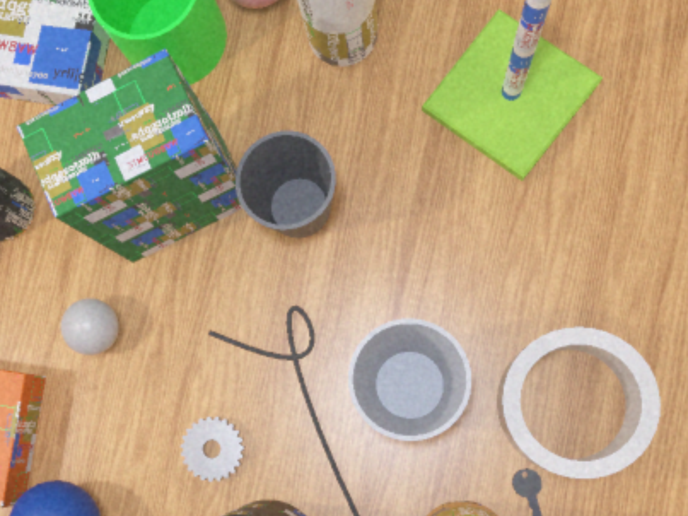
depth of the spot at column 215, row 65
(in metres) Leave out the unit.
0.741

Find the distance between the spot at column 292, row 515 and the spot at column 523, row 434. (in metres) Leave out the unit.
0.162

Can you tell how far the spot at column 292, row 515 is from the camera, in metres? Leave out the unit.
0.634

